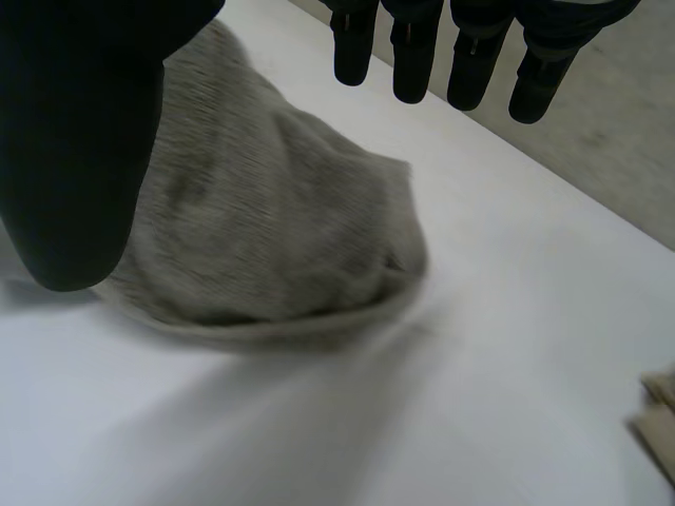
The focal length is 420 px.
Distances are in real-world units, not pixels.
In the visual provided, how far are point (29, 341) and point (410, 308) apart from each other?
0.218 m

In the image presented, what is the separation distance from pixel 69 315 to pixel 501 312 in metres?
0.287

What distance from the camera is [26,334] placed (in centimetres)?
19.1

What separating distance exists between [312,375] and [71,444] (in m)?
0.112

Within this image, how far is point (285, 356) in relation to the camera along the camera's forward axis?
0.227 metres

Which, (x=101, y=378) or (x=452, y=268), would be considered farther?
(x=452, y=268)

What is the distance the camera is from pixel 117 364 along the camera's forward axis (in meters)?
0.194

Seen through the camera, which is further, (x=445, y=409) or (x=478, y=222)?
(x=478, y=222)

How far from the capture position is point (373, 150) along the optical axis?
45.6 centimetres

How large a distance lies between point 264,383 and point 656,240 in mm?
632

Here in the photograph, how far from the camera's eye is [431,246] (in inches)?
13.99

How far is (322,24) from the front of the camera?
0.834 m

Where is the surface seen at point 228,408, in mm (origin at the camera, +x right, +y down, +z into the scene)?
(-50, 75, 197)

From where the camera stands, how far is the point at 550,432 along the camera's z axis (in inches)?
9.86

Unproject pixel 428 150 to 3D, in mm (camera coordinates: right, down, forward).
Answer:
(117, -123, 515)

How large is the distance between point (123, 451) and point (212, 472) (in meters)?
0.037

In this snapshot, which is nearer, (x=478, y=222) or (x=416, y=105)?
(x=478, y=222)

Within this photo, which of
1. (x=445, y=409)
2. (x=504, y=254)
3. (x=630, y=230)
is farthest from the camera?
(x=630, y=230)

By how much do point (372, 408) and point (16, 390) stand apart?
16.4 cm

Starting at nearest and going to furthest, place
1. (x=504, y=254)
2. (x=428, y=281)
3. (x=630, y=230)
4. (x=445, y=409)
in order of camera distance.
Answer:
(x=445, y=409), (x=428, y=281), (x=504, y=254), (x=630, y=230)

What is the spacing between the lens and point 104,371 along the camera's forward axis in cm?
19.0

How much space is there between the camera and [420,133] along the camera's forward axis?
55.0 centimetres

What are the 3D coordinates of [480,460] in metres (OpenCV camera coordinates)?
(0.078, 0.113, 0.221)
